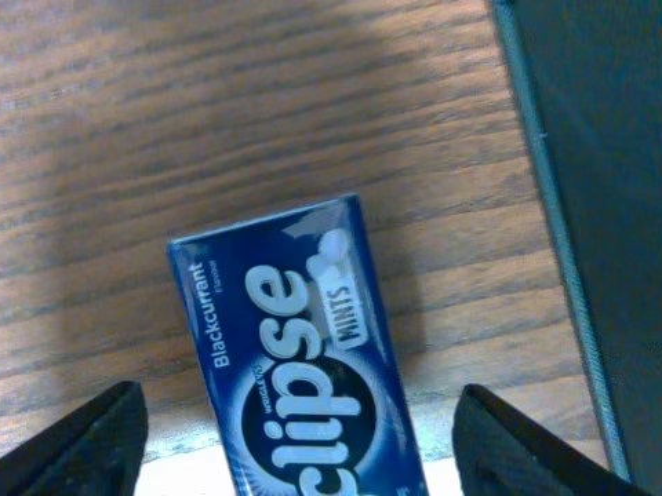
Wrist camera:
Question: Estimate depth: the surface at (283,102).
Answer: around 11cm

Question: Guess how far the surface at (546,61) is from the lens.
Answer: around 11cm

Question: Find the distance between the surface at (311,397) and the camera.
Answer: around 9cm

